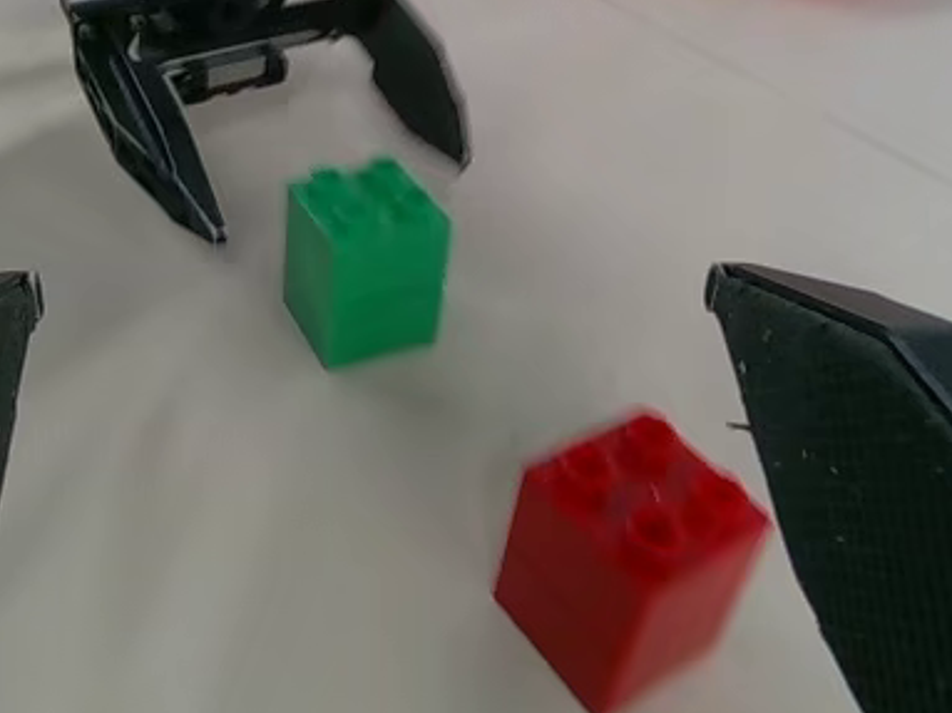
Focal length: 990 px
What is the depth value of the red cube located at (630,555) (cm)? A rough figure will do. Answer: 15
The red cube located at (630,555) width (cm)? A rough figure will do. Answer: 5
